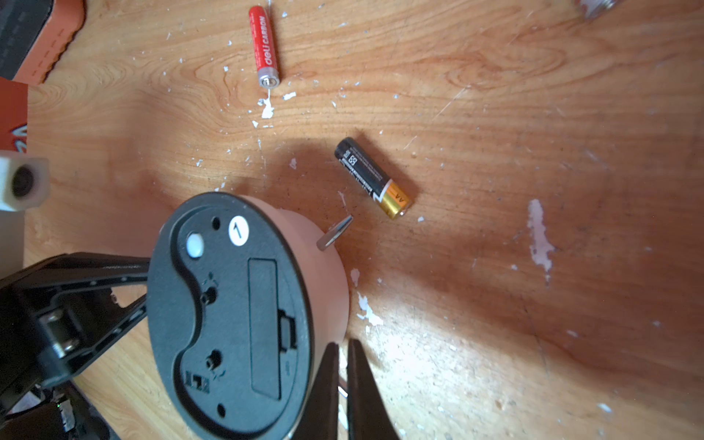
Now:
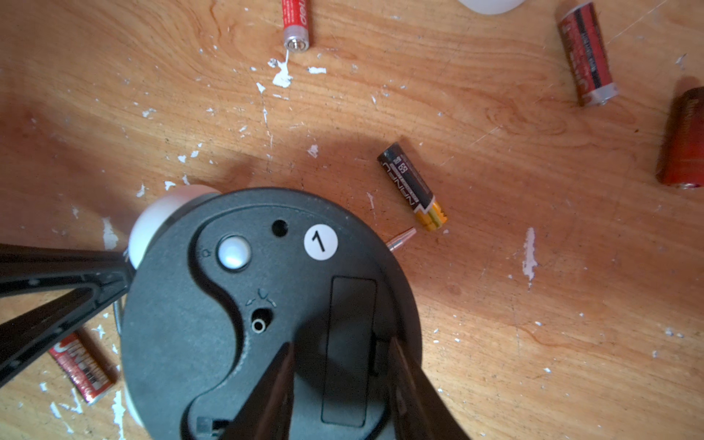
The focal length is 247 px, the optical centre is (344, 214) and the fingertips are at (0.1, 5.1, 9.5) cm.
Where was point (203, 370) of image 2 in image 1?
[181, 332]
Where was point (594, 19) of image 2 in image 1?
out of view
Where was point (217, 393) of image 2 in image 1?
[192, 353]
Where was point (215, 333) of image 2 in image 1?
[186, 305]
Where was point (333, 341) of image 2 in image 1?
[253, 314]
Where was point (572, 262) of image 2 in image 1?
[619, 241]
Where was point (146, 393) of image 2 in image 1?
[157, 347]
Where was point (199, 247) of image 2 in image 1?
[178, 243]
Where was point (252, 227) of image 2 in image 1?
[202, 225]
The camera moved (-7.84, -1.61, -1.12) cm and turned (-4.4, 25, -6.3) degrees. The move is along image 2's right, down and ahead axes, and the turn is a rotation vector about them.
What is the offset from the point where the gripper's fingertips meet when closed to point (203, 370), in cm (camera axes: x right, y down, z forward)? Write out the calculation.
Same point in image 1: (181, 332)
Lens distortion: small
Corrected for the turn = (181, 332) rotated by (4.4, -25, 6.3) degrees = (-65, 335)
Parallax in x = -65 - 203 = -268 px
Pixels from centre = -65 - 344 = -409 px
Depth = (focal length · move right - pixels from centre · move ahead) / parallax = (247 · (-7.84) - (-409) · (-1.12)) / (-268) = (-1936.48 - 458.08) / (-268) = -2394.56 / (-268) = 8.9 cm
Right of the camera ≈ -5.1 cm
Down from the camera ≈ 5.3 cm
From the fingertips = (right, down, depth) - fingertips = (-5.1, 5.3, 8.9) - (0.1, 5.1, 9.5) = (-5.2, 0.2, -0.6) cm
Would the fingertips close on that exact spot? no
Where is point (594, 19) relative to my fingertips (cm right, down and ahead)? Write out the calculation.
Same point in image 1: out of view, so can't triangulate
Depth by eye ≈ 12.5 cm
Right of the camera ≈ 12.7 cm
Down from the camera ≈ -9.2 cm
From the fingertips = (right, down, depth) - fingertips = (12.7, -9.2, 12.5) - (0.1, 5.1, 9.5) = (12.6, -14.3, 3.0) cm
Would the fingertips close on that exact spot? no
